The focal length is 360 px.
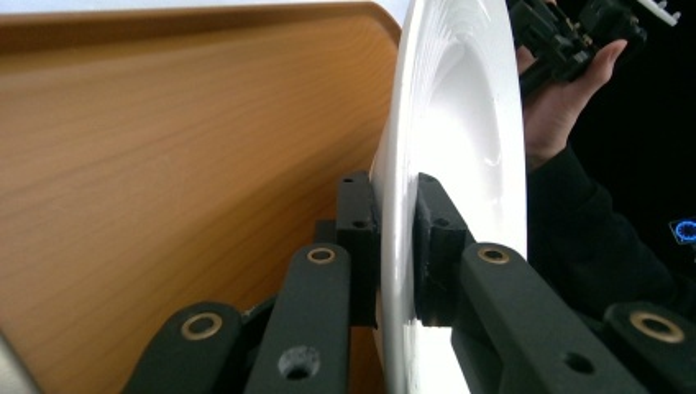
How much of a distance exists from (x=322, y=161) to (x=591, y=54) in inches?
12.45

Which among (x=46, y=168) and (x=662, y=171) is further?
(x=662, y=171)

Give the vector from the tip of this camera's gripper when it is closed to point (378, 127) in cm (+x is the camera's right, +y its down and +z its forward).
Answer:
(1.0, -4.8, 12.5)

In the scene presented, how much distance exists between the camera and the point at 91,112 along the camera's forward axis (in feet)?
0.36

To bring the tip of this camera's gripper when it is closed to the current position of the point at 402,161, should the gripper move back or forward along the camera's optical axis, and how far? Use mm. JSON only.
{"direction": "back", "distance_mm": 33}

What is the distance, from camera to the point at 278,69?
18.2 cm

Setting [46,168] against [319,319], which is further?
[46,168]

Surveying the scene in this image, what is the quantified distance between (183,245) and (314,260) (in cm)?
6.4

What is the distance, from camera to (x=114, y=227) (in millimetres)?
104

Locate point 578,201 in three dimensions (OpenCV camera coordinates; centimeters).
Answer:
(25.7, 0.4, 39.5)

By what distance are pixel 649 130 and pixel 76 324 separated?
1339mm

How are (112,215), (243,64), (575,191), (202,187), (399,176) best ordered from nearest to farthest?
1. (399,176)
2. (112,215)
3. (202,187)
4. (243,64)
5. (575,191)

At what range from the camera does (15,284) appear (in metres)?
0.09

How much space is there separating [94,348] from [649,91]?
130.3 cm

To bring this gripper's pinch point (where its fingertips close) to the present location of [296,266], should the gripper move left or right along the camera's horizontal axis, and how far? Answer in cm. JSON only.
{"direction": "left", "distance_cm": 2.0}

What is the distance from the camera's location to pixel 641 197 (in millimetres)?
1111

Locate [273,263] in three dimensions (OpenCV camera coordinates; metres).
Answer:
(-0.029, 0.026, 0.140)

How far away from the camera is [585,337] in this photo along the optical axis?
52 mm

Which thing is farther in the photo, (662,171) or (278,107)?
(662,171)

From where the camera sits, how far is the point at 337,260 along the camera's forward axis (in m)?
0.07

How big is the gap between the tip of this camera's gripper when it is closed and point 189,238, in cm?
6.4

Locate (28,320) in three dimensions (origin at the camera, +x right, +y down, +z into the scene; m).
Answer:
(-0.076, 0.029, 0.084)

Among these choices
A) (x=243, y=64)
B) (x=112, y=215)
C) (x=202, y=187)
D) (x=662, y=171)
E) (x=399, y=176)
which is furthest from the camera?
(x=662, y=171)

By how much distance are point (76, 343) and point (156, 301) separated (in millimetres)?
21

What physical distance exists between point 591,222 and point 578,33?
20.2cm

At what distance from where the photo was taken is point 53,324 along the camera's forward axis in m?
0.09

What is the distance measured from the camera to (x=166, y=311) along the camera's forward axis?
0.11 meters
